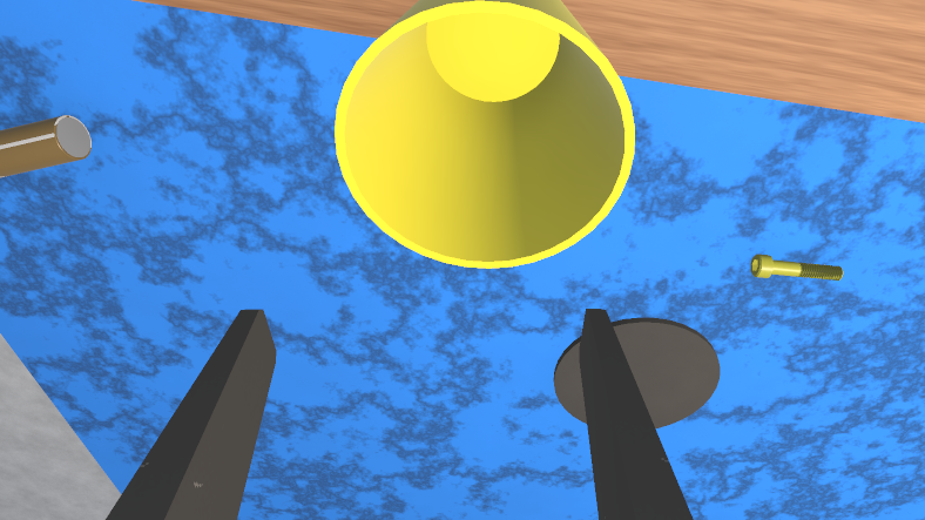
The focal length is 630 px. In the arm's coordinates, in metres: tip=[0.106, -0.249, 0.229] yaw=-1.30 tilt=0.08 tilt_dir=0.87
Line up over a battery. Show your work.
Battery: pixel (42, 144)
Spot straight below the gripper: (471, 38)
Error right in the picture: about -0.194 m
Error up in the picture: about -0.047 m
Picture right, in the arm's axes = (cos(yaw), sin(yaw)) = (cos(-1.30), sin(-1.30)) = (0.267, -0.964)
Picture up, in the arm's axes = (-sin(yaw), cos(yaw)) = (0.964, 0.267)
Move = error right * picture right + error up * picture up = -0.194 * (0.267, -0.964) + (-0.047) * (0.964, 0.267) = (-0.097, 0.174) m
Goal = tip + move = (0.106, -0.249) + (-0.097, 0.174) = (0.009, -0.075) m
Length of the move = sqrt((-0.097)^2 + 0.174^2) = 0.199 m
Lined up already (within 0.02 m)? 0.199 >= 0.02, so no
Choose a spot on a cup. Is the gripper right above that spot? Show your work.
Cup: pixel (485, 123)
Spot straight below the gripper: (471, 38)
Error right in the picture: about 0.006 m
Error up in the picture: about -0.031 m
Picture right, in the arm's axes = (cos(yaw), sin(yaw)) = (cos(-1.30), sin(-1.30)) = (0.267, -0.964)
Picture up, in the arm's axes = (-sin(yaw), cos(yaw)) = (0.964, 0.267)
Move = error right * picture right + error up * picture up = 0.006 * (0.267, -0.964) + (-0.031) * (0.964, 0.267) = (-0.028, -0.014) m
Goal = tip + move = (0.106, -0.249) + (-0.028, -0.014) = (0.078, -0.263) m
Length of the move = sqrt((-0.028)^2 + (-0.014)^2) = 0.031 m
Lined up (within 0.02 m)? 0.031 >= 0.02, so no
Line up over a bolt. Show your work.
Bolt: pixel (792, 269)
Spot straight below the gripper: (471, 38)
Error right in the picture: about 0.169 m
Error up in the picture: about -0.117 m
Picture right, in the arm's axes = (cos(yaw), sin(yaw)) = (cos(-1.30), sin(-1.30)) = (0.267, -0.964)
Picture up, in the arm's axes = (-sin(yaw), cos(yaw)) = (0.964, 0.267)
Move = error right * picture right + error up * picture up = 0.169 * (0.267, -0.964) + (-0.117) * (0.964, 0.267) = (-0.068, -0.194) m
Goal = tip + move = (0.106, -0.249) + (-0.068, -0.194) = (0.038, -0.443) m
Length of the move = sqrt((-0.068)^2 + (-0.194)^2) = 0.206 m
Lined up already (within 0.02 m)? 0.206 >= 0.02, so no
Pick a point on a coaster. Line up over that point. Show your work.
Coaster: pixel (657, 366)
Spot straight below the gripper: (471, 38)
Error right in the picture: about 0.113 m
Error up in the picture: about -0.202 m
Picture right, in the arm's axes = (cos(yaw), sin(yaw)) = (cos(-1.30), sin(-1.30)) = (0.267, -0.964)
Picture up, in the arm's axes = (-sin(yaw), cos(yaw)) = (0.964, 0.267)
Move = error right * picture right + error up * picture up = 0.113 * (0.267, -0.964) + (-0.202) * (0.964, 0.267) = (-0.165, -0.163) m
Goal = tip + move = (0.106, -0.249) + (-0.165, -0.163) = (-0.059, -0.412) m
Length of the move = sqrt((-0.165)^2 + (-0.163)^2) = 0.232 m
Lined up already (within 0.02 m)? 0.232 >= 0.02, so no
